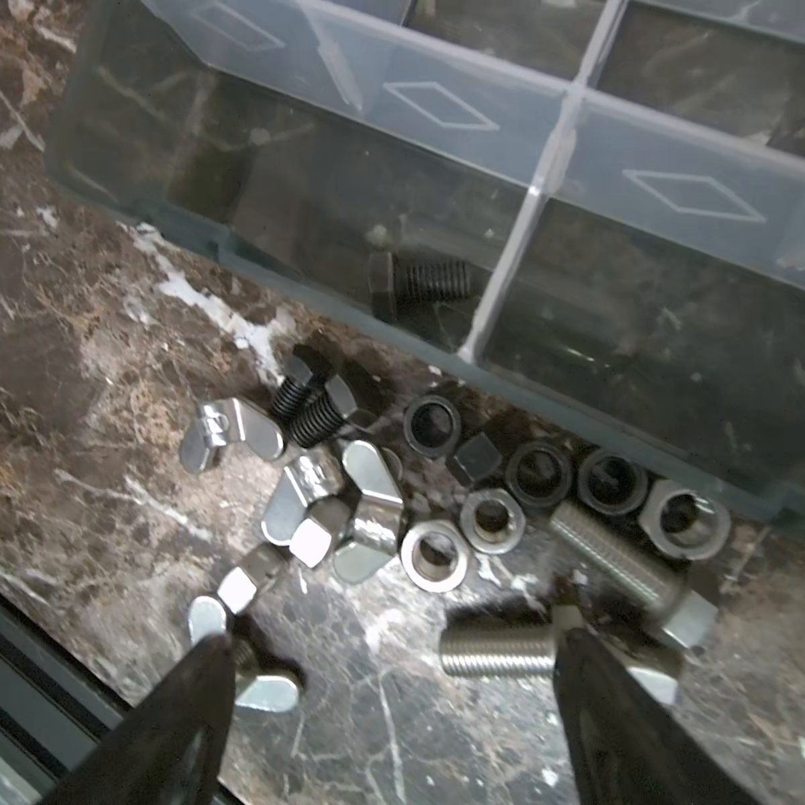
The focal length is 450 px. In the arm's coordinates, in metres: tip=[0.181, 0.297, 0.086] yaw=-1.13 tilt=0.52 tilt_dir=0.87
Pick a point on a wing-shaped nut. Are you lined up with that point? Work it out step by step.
Wing-shaped nut: at (272, 689)
Where the gripper would land: (439, 544)
Offset right in the image ≈ -0.065 m
Offset up in the image ≈ -0.056 m
Image right, in the arm's axes = (cos(yaw), sin(yaw)) = (cos(-1.13), sin(-1.13)) = (0.427, -0.904)
Image up, in the arm's axes = (-sin(yaw), cos(yaw)) = (0.904, 0.427)
Move = offset right * image right + offset up * image up = -0.065 * (0.427, -0.904) + (-0.056) * (0.904, 0.427) = (-0.078, 0.035) m
New position = tip + move = (0.181, 0.297) + (-0.078, 0.035) = (0.103, 0.332) m
Distance to move = sqrt((-0.078)^2 + 0.035^2) = 0.085 m
Lined up (within 0.02 m)? 0.085 >= 0.02, so no
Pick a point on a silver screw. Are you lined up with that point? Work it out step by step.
Silver screw: at (495, 655)
Where the gripper would land: (439, 544)
Offset right in the image ≈ 0.020 m
Offset up in the image ≈ -0.030 m
Image right, in the arm's axes = (cos(yaw), sin(yaw)) = (cos(-1.13), sin(-1.13)) = (0.427, -0.904)
Image up, in the arm's axes = (-sin(yaw), cos(yaw)) = (0.904, 0.427)
Move = offset right * image right + offset up * image up = 0.020 * (0.427, -0.904) + (-0.030) * (0.904, 0.427) = (-0.019, -0.031) m
New position = tip + move = (0.181, 0.297) + (-0.019, -0.031) = (0.162, 0.266) m
Distance to move = sqrt((-0.019)^2 + (-0.031)^2) = 0.036 m
Lined up (within 0.02 m)? 0.036 >= 0.02, so no
